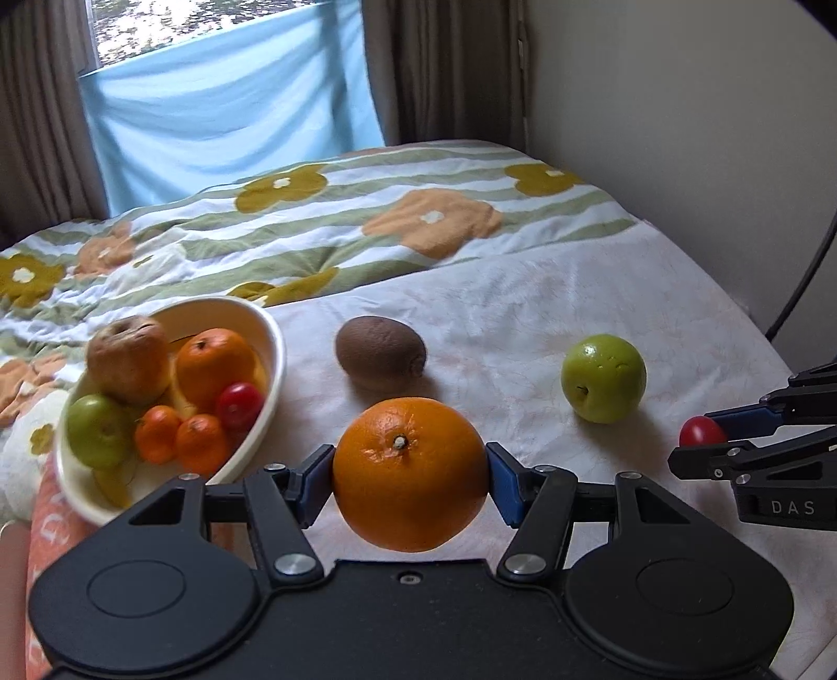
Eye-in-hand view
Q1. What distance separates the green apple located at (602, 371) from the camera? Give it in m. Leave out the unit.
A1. 0.201

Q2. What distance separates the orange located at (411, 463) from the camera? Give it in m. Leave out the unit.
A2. 0.119

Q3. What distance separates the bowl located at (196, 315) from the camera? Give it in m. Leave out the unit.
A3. 0.288

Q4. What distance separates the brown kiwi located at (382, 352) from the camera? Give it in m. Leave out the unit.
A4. 0.240

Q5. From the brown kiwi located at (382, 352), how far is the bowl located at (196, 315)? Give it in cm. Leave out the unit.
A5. 17.1

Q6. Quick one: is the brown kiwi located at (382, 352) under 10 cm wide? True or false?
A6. True.

